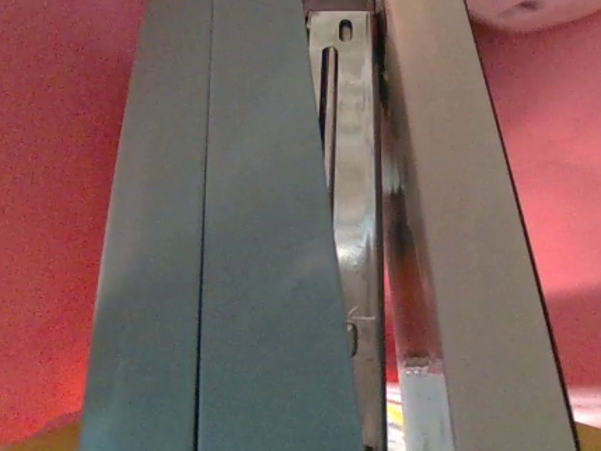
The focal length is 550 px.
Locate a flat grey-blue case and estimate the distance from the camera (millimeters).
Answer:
(219,304), 64 millimeters

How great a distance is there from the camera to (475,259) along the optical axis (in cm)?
6.4

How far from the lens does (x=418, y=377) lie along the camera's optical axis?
7.1 cm

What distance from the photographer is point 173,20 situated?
0.089m

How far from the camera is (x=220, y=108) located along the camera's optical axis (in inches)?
3.11

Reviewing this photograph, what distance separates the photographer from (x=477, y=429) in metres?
0.053

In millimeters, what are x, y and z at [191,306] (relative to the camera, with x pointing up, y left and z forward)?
(-9, 13, 64)

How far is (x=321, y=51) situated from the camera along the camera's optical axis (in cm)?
10.4

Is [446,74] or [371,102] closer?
[446,74]

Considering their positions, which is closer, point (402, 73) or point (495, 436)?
point (495, 436)

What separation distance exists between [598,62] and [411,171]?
181 mm

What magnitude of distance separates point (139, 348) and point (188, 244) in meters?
0.014

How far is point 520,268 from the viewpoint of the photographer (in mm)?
62

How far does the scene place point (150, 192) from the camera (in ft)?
0.239

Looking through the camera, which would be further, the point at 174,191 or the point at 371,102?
the point at 371,102

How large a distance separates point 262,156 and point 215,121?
0.010 metres

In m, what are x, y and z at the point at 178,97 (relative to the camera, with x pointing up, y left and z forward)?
(0.019, 0.018, 0.081)

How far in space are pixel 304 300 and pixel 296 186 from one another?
0.61 inches
